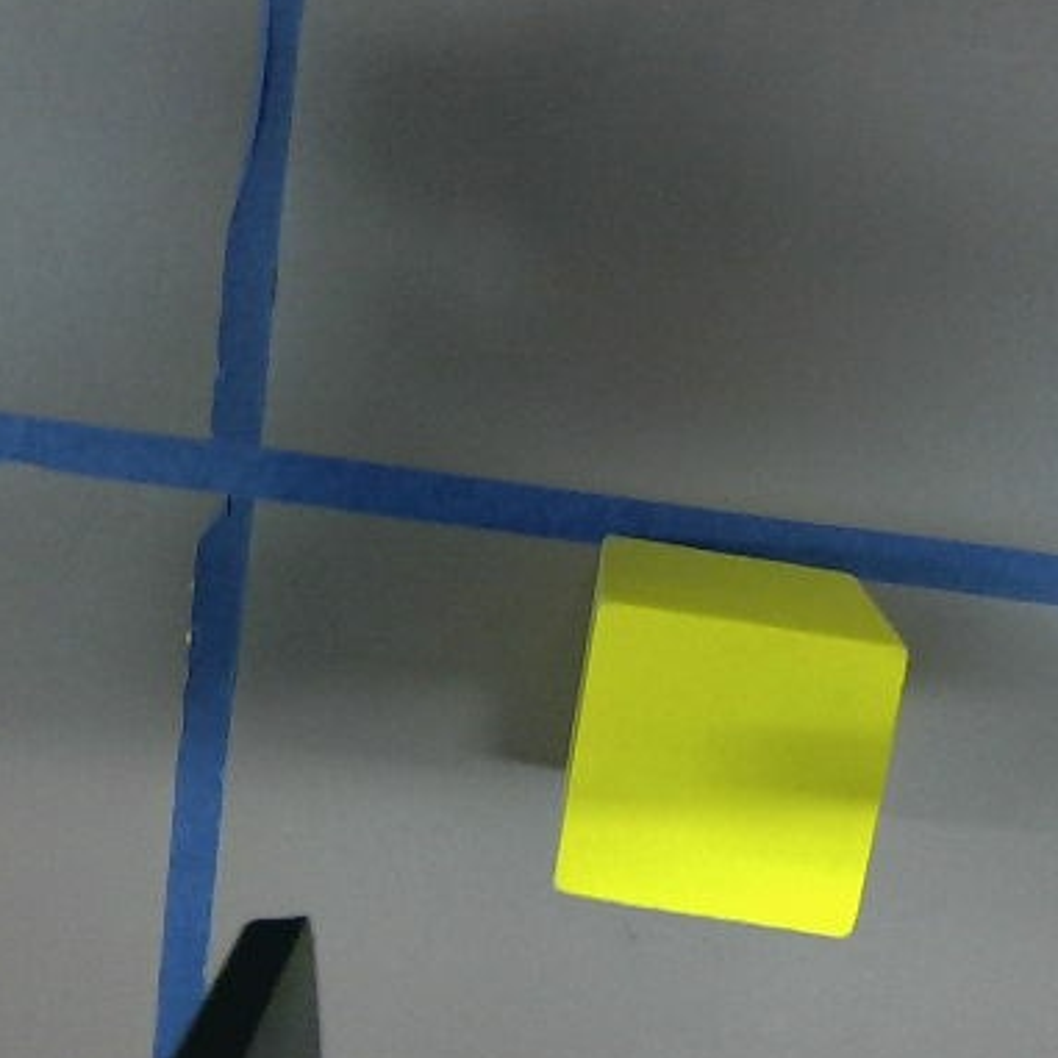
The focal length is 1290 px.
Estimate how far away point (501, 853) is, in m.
0.24
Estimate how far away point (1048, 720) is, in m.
0.23
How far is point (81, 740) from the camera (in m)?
0.24
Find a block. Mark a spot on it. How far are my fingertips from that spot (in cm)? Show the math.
Where the fingertips would meet: pixel (698, 939), depth ≈ 16.0 cm
Block: pixel (742, 678), depth ≈ 19.0 cm
Forward = object depth - fingertip depth = 19.0 - 16.0 = 3.0 cm
Right of the fingertips ≈ 0.9 cm
Down from the fingertips ≈ -2.8 cm
Distance = sqrt(forward^2 + right^2 + down^2) = sqrt(3.0^2 + 0.9^2 + (-2.8)^2) = 4.2 cm
